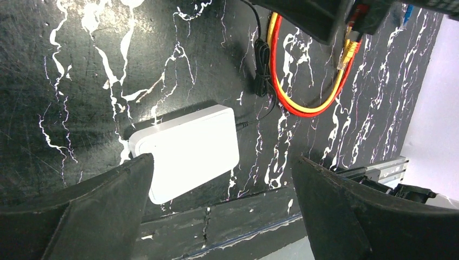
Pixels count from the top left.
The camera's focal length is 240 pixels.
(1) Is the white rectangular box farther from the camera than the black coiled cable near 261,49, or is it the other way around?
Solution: the black coiled cable
